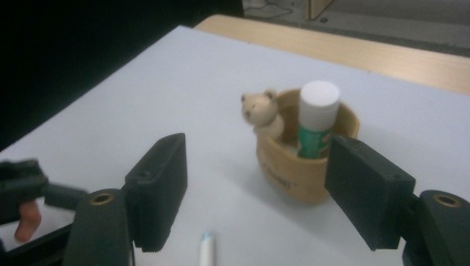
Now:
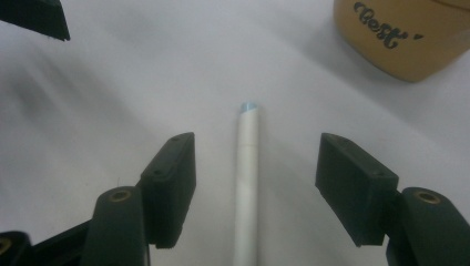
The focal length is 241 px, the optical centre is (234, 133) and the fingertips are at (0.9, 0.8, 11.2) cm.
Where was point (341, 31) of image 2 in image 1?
[265, 175]
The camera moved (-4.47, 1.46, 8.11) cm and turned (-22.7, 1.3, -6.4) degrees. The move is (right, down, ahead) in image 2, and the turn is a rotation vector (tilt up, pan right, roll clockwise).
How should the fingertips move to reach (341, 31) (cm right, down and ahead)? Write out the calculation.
Match in image 1: (265, 175)
Lens distortion: small
With the camera's turn undone = (265, 175) rotated by (22.7, -1.3, 6.4) degrees = (260, 81)
Shift in x = 260 - 341 = -81 px
Pixels from centre = 260 - 234 = 26 px
Depth = (focal length × move right - pixels from centre × move ahead) / shift = (241 × (-4.47) - 26 × 8.11) / (-81) = (-1077.27 - 210.86) / (-81) = -1288.13 / (-81) = 15.9 cm
Right of the camera ≈ 7.2 cm
Down from the camera ≈ -6.8 cm
Offset = (right, down, depth) - fingertips = (7.2, -6.8, 15.9) - (0.9, 0.8, 11.2) = (6.3, -7.6, 4.7) cm
Between the fingers? no
